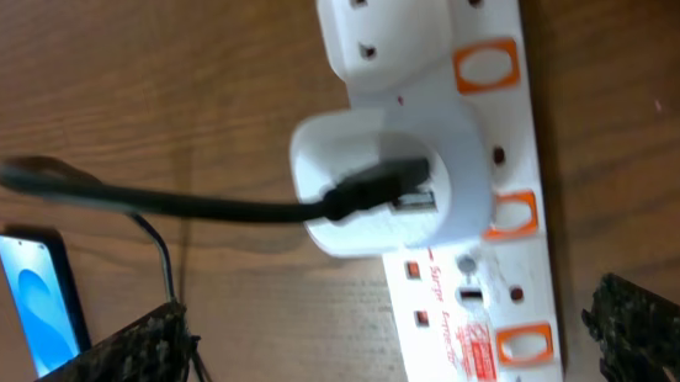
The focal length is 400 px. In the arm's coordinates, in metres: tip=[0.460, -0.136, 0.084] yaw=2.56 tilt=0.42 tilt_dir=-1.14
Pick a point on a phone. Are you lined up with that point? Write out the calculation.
Phone: at (31, 251)
Where the gripper would land: (433, 236)
Error right in the picture ≈ -0.309 m
Error up in the picture ≈ -0.065 m
Picture right, in the arm's axes = (cos(yaw), sin(yaw)) = (cos(2.56), sin(2.56)) = (-0.836, 0.549)
Picture up, in the arm's axes = (-sin(yaw), cos(yaw)) = (-0.549, -0.836)
Move = error right × picture right + error up × picture up = -0.309 × (-0.836, 0.549) + (-0.065) × (-0.549, -0.836) = (0.294, -0.115) m
New position = tip + move = (0.460, -0.136) + (0.294, -0.115) = (0.754, -0.251) m
Distance to move = √(0.294² + (-0.115)²) = 0.316 m
Lined up (within 0.02 m)? 0.316 ≥ 0.02, so no
